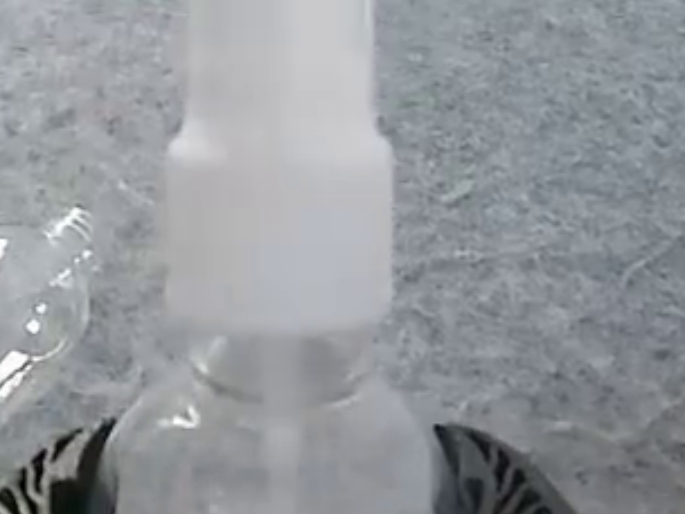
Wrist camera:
### From the camera's point of view, how much farther is pixel (654,34) than pixel (652,481)? Give it in meters. No need to be exact.
0.15

### Check whether pixel (14,55) lies at a greater depth than pixel (618,3).
No

### I'd like the distance from the camera to pixel (305,39). Give it in meters. No need to be exact.
0.09

### please estimate depth for pixel (61,188)
Give it in meters. No need to be exact.
0.32

### Straight-line distance, pixel (14,55) to pixel (61,188)? Give it in meters. No need to be exact.
0.08

### From the camera, how far is pixel (321,386)? Give it in meters. No need to be exact.
0.10

### Straight-line distance, pixel (321,386) to pixel (652,481)? Give it in meters. No need to be exact.
0.19

